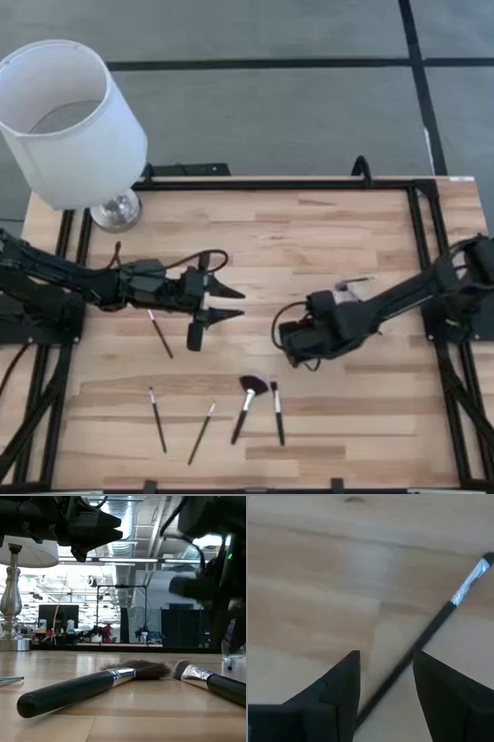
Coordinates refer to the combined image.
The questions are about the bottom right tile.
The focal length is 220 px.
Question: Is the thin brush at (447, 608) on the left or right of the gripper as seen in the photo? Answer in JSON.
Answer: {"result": "right"}

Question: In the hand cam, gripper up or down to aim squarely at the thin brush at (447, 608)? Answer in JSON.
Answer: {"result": "up"}

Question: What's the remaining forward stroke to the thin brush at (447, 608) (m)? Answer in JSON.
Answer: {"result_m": 0.026}

